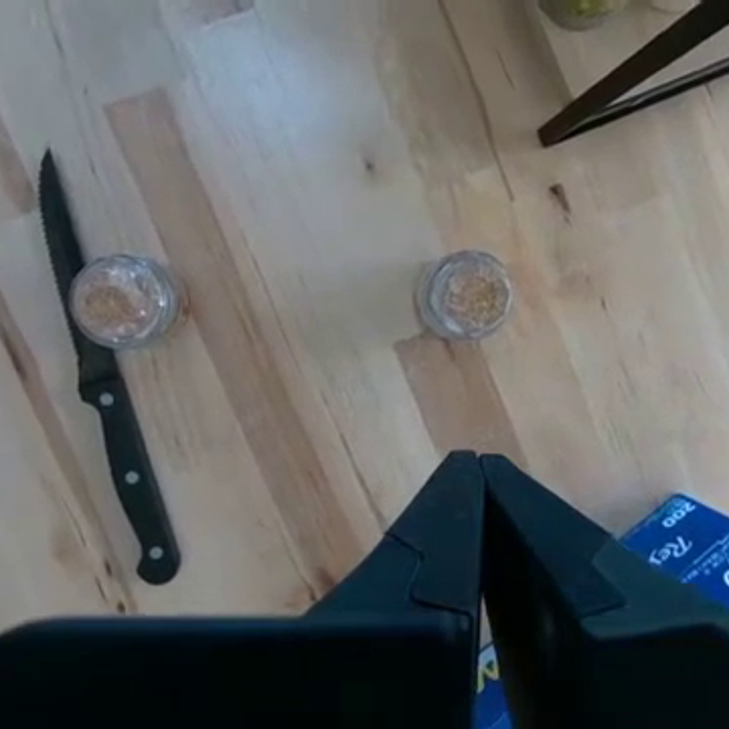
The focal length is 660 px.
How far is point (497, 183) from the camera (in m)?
0.346
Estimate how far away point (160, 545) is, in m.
0.320
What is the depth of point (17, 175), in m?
0.307
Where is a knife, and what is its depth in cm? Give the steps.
Pixel: (102, 383)
Edge pixels: (38, 187), (165, 583)
Size in pixels = sqrt((165 - 38)^2 + (583 - 187)^2) = 416 px
Physical size ≈ 19.9 cm
Depth = focal length * physical size / size in pixels = 660 * 19.9 / 416 = 31.6 cm
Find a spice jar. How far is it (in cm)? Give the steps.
Pixel: (124, 300)
Edge pixels: (125, 256), (125, 347)
Size in pixels = 347 - 256 = 91 px
Physical size ≈ 3.7 cm
Depth = focal length * physical size / size in pixels = 660 * 3.7 / 91 = 26.8 cm
